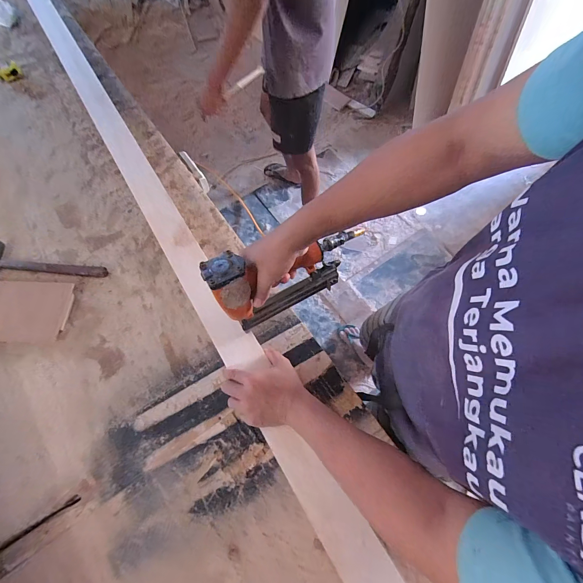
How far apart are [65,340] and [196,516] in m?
0.428

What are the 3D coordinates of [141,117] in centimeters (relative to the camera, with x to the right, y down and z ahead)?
(-45.9, -53.3, 88.5)

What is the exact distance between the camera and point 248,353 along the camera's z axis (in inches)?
21.53

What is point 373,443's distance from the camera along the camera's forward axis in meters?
0.369

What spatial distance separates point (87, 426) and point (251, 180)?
1686 mm

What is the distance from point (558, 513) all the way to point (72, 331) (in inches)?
29.69

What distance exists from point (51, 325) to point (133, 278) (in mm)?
183

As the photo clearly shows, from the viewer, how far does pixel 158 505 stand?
1.579 ft

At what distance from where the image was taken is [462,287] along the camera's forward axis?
28.4cm

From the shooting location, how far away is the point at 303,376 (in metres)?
0.569

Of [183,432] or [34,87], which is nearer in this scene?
[183,432]

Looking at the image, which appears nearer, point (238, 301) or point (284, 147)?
point (238, 301)

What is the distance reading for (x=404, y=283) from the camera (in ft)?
5.250

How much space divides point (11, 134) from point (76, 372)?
0.744m

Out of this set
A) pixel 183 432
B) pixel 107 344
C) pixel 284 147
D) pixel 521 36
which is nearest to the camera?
pixel 183 432

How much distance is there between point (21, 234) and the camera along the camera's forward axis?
69.2 centimetres

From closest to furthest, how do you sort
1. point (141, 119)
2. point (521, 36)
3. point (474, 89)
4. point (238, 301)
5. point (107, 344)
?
point (238, 301), point (107, 344), point (141, 119), point (521, 36), point (474, 89)

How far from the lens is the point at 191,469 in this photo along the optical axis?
0.505 metres

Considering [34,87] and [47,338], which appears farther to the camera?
[34,87]

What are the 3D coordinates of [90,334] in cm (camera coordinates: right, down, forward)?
(-41.9, 9.0, 60.1)

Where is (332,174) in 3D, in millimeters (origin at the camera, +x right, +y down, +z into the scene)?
(271, -777, 1908)

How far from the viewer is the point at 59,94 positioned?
0.905 m

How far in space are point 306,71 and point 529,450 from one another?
1.150m
